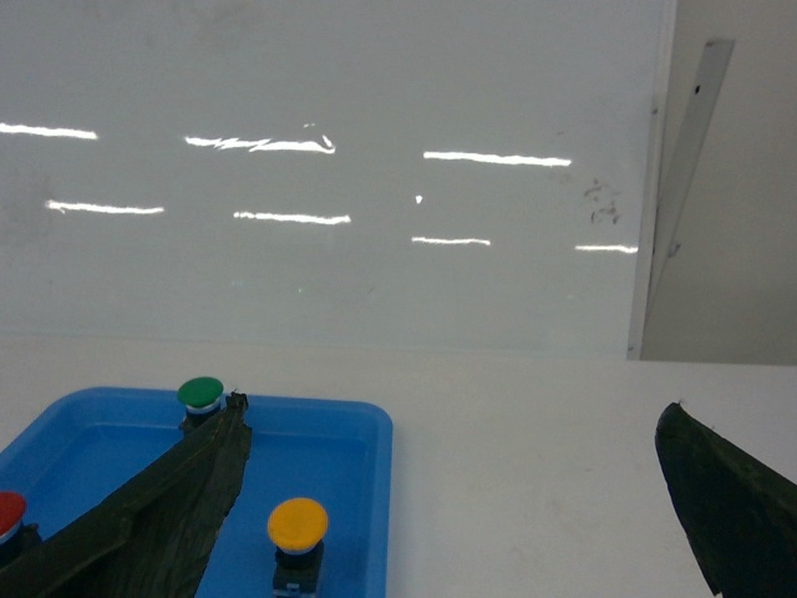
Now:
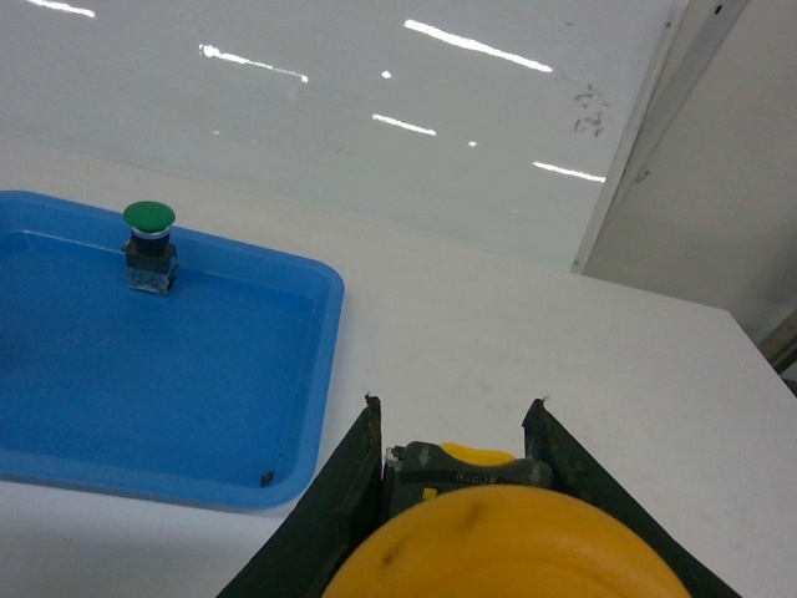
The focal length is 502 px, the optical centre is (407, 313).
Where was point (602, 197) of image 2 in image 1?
[638, 278]
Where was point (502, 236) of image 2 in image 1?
[546, 337]
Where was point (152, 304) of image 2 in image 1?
hidden
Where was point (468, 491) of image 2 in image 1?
moved
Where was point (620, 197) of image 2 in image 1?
[658, 274]
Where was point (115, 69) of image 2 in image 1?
[168, 262]
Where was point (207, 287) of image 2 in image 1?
[262, 447]
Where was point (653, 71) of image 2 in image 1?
[653, 154]
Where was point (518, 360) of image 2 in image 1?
[589, 468]
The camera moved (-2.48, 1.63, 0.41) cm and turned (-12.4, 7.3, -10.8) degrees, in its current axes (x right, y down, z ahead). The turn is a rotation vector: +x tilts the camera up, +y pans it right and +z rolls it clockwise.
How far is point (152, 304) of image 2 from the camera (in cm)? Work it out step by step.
Same point in image 1: hidden, so can't triangulate
Depth ≈ 43.2 cm
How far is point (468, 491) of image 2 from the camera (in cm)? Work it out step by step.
Same point in image 1: it moved, so can't triangulate
Depth ≈ 7.3 cm
